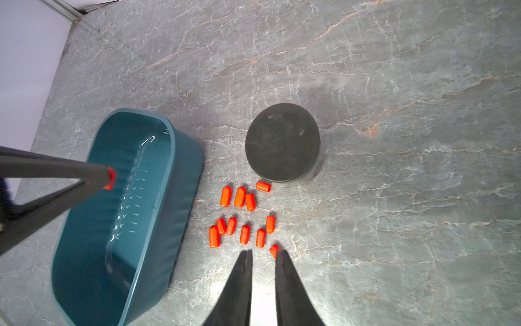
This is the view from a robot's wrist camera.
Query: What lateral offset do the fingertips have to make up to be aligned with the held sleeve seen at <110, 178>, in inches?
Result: left by 5.2 inches
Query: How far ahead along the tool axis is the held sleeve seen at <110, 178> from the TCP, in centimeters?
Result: about 7.0 centimeters
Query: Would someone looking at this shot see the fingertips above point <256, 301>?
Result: yes
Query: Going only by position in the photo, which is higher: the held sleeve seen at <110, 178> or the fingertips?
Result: the held sleeve seen at <110, 178>
